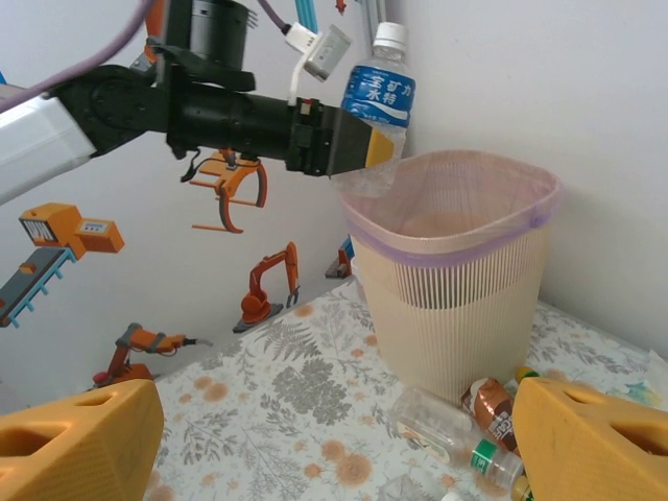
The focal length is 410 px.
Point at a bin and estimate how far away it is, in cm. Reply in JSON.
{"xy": [451, 245], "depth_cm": 43.5}
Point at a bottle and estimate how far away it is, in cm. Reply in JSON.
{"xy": [425, 420], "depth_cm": 55.5}
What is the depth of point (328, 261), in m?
0.98
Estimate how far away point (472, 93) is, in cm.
75.8
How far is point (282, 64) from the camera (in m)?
0.76
